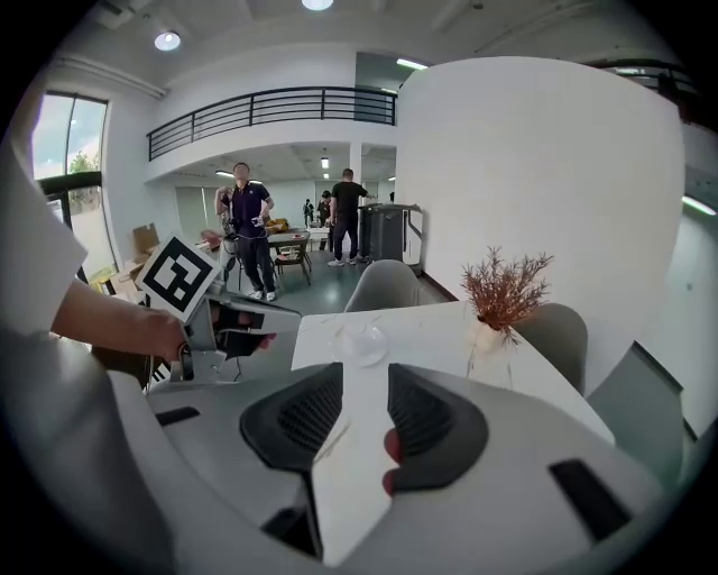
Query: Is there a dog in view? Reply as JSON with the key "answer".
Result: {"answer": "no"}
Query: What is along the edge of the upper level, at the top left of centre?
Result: A black railing
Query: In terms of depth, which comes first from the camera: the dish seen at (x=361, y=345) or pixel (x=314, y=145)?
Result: dish seen at (x=361, y=345)
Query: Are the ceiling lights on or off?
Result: The ceiling lights are on.
